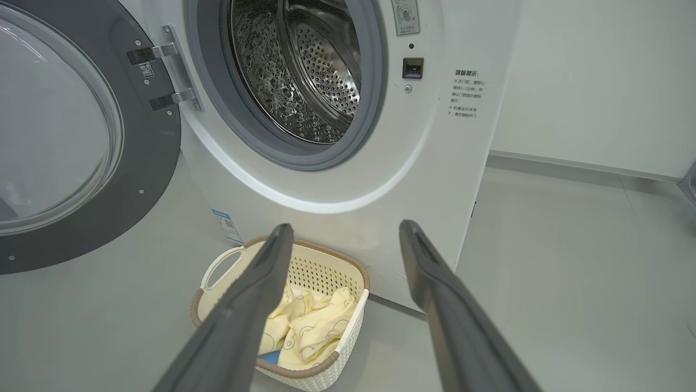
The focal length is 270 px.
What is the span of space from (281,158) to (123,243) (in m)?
0.68

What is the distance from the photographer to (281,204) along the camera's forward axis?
0.52m

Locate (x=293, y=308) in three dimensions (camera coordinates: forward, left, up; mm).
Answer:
(502, 98, -213)

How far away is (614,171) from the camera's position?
78.6cm

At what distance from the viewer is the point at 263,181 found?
1.741ft

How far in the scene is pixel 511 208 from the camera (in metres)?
0.77

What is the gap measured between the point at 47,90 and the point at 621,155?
1263 millimetres

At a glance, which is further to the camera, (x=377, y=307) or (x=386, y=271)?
(x=377, y=307)

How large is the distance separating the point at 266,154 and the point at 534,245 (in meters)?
0.67

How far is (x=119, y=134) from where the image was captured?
399mm

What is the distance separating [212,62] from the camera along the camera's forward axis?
42.7 cm

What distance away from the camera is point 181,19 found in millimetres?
393

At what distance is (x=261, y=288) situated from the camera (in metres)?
0.07

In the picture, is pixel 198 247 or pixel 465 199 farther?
pixel 198 247

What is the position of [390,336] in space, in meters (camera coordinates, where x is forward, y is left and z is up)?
(0.514, -0.084, -0.271)

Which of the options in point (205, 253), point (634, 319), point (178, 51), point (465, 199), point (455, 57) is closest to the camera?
point (455, 57)

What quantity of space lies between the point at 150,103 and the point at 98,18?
0.12 m
